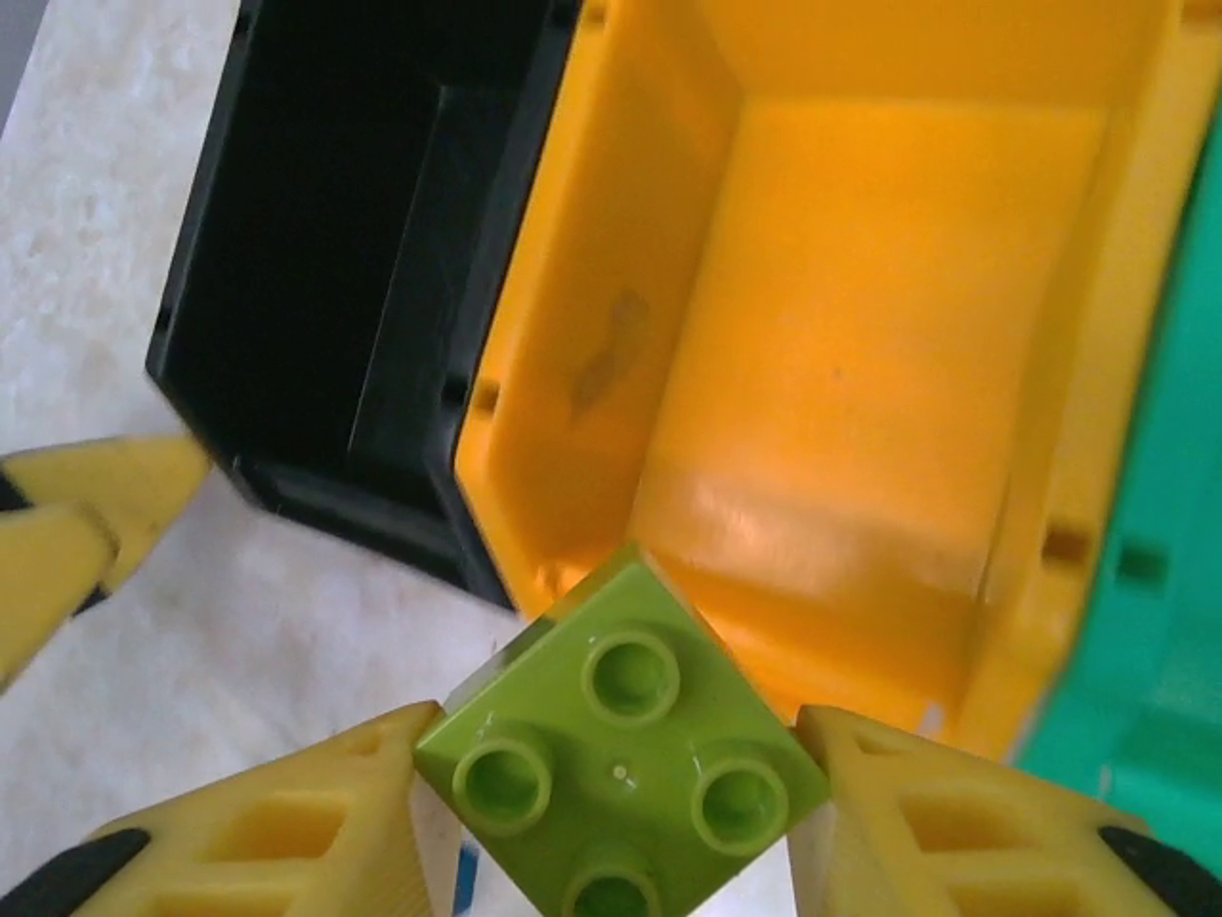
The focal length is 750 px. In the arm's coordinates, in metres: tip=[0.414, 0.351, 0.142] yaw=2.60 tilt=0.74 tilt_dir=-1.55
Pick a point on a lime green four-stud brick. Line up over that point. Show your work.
Lime green four-stud brick: pixel (621, 755)
Going straight down, the gripper lands at: (616, 750)
Offset right in the image ~ 0.008 m
Offset up in the image ~ 0.004 m
Image right, in the arm's axes = (cos(yaw), sin(yaw)) = (cos(2.60), sin(2.60)) = (-0.857, 0.516)
Image up, in the arm's axes = (-sin(yaw), cos(yaw)) = (-0.516, -0.857)
Move = offset right * image right + offset up * image up = 0.008 * (-0.857, 0.516) + 0.004 * (-0.516, -0.857) = (-0.009, 0.001) m
Goal = tip + move = (0.414, 0.351) + (-0.009, 0.001) = (0.405, 0.352) m
Distance to move = sqrt((-0.009)**2 + 0.001**2) = 0.009 m
Lined up to begin with (within 0.02 m)? 0.009 < 0.02, so yes
